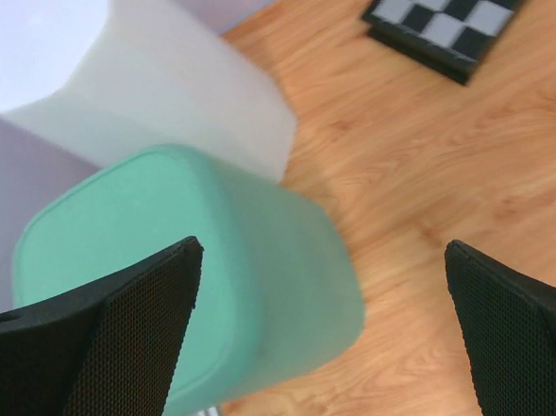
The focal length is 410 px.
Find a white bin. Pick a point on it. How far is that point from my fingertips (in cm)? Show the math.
Where the fingertips would meet: at (321, 244), depth ≈ 14.9 cm
White bin: at (94, 64), depth ≈ 29.4 cm
Forward = object depth - fingertip depth = 29.4 - 14.9 = 14.5 cm
Right of the fingertips ≈ -16.5 cm
Down from the fingertips ≈ -11.2 cm
Straight-line distance = √(forward² + right² + down²) = √(14.5² + (-16.5)² + (-11.2)²) = 24.7 cm
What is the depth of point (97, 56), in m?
0.292
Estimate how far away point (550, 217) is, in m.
0.431
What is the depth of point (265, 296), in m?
0.263
